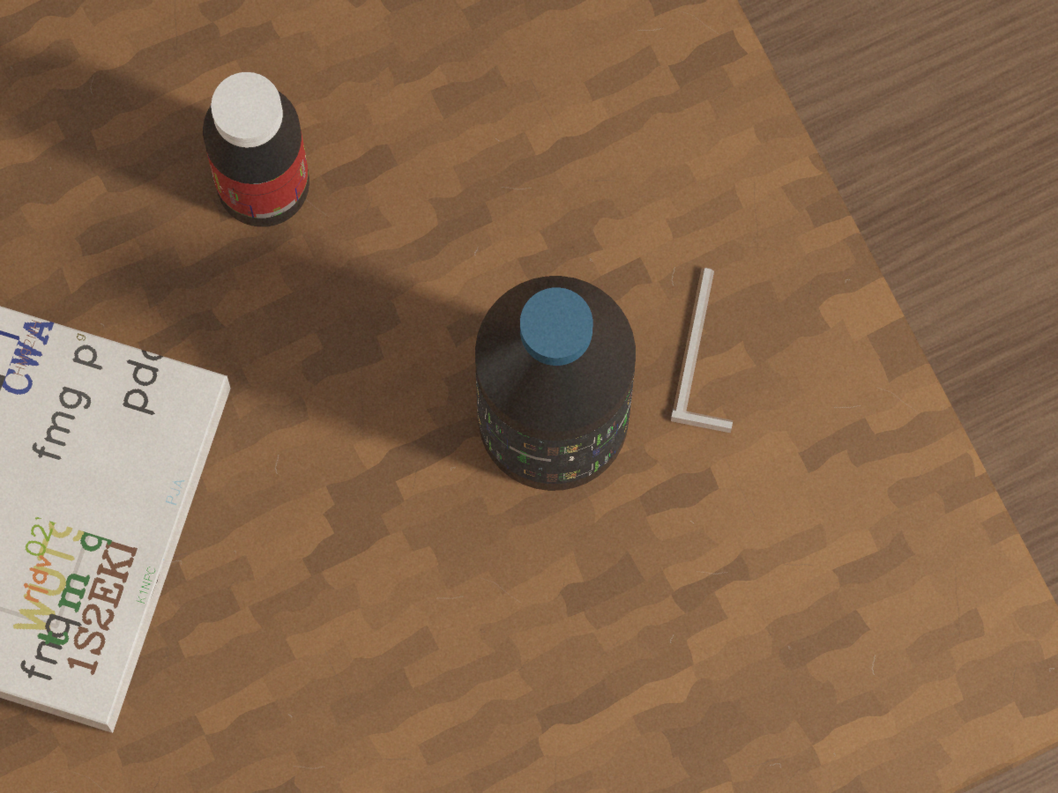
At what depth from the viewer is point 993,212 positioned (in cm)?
284.7

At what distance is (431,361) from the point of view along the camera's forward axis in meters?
1.85

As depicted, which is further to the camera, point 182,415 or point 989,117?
point 989,117

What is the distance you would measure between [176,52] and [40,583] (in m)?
0.26

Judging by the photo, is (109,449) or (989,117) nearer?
(109,449)

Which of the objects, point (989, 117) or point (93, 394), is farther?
point (989, 117)

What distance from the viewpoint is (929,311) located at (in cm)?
283.1

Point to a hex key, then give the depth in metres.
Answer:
(691,361), 1.843 metres

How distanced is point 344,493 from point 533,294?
0.561ft

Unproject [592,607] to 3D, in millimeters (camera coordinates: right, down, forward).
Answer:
(28, 94, 1822)

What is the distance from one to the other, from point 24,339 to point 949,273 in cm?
114.0

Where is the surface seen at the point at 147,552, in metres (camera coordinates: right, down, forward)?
(-0.169, 0.069, 1.801)

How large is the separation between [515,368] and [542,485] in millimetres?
133

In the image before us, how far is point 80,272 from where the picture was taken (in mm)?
1857

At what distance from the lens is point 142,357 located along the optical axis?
1.82 meters

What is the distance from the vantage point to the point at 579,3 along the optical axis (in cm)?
188.8

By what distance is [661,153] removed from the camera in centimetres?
187.1

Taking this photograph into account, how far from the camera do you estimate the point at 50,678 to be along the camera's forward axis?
5.867ft
